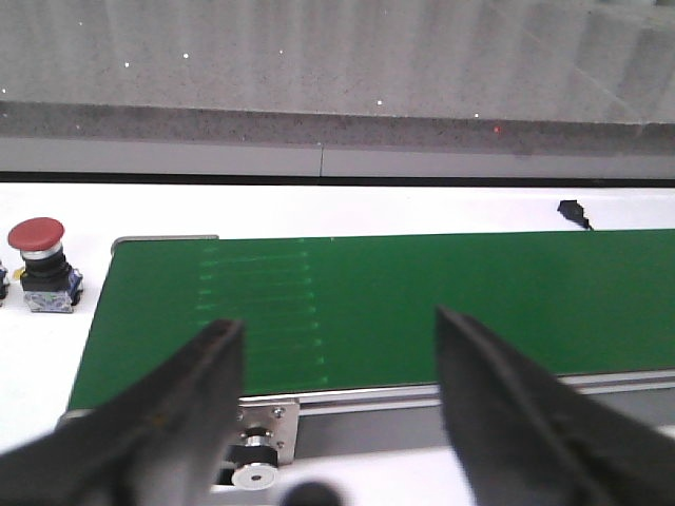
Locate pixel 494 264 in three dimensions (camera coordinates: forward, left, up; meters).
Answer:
(0.426, -0.128, -0.028)

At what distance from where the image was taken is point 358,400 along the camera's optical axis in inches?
12.47

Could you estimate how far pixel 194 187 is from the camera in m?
0.60

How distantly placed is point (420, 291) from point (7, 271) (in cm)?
36.6

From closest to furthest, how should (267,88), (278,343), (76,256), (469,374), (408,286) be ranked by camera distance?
(469,374)
(278,343)
(408,286)
(76,256)
(267,88)

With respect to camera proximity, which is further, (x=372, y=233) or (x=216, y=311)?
(x=372, y=233)

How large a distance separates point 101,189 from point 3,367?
24.3 cm

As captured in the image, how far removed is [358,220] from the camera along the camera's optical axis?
0.57m

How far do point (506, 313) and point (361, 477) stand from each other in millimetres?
154

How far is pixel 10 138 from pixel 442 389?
58.7cm

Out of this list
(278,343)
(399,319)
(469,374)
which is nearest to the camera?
(469,374)

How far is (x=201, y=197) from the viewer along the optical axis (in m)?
0.58

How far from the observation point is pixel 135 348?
0.33 m

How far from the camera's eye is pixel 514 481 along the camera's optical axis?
8.3 cm

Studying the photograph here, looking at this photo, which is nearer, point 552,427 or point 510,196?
point 552,427

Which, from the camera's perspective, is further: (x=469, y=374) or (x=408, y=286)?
(x=408, y=286)

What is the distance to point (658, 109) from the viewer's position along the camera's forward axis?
2.120 feet

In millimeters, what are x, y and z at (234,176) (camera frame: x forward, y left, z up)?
(609, 122, 63)

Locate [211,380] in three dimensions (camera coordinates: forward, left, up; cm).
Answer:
(9.5, 2.3, -2.8)

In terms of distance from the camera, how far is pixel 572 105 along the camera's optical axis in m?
0.63

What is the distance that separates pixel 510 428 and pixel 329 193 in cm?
53.4

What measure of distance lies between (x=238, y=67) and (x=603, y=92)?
1.538 feet

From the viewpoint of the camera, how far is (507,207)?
2.024 ft
